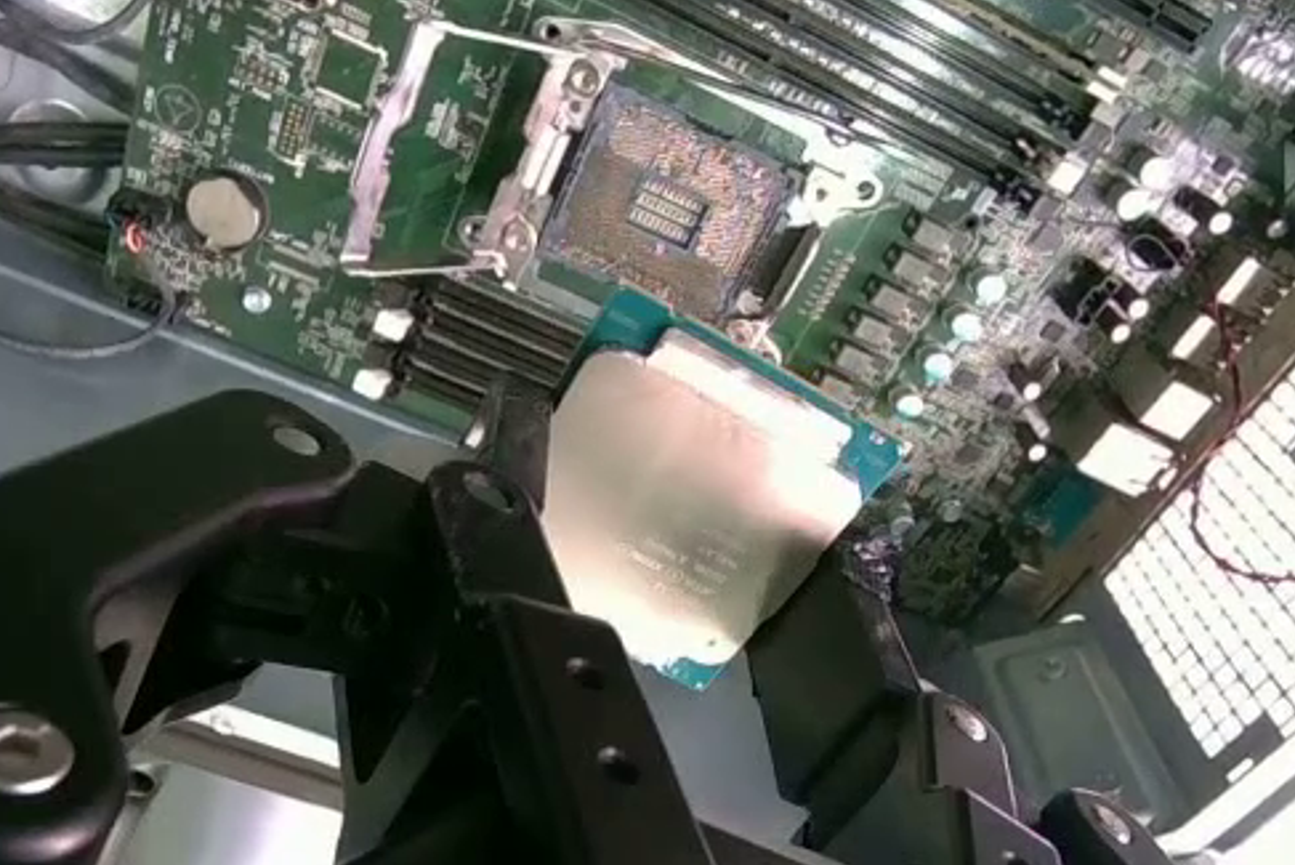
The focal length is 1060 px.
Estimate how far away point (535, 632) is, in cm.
8.9
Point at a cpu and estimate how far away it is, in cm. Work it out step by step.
Location: (700, 507)
Edges: (553, 415), (804, 575)
Apparent size = √((804 − 553)² + (575 − 415)²) = 298 px
Real size ≈ 4.2 cm
Distance = focal length × real size ÷ apparent size = 1060 × 4.2 ÷ 298 = 14.9 cm
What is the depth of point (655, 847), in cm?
7.2
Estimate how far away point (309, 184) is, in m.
0.29
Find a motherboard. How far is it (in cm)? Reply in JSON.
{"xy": [283, 43], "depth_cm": 27.2}
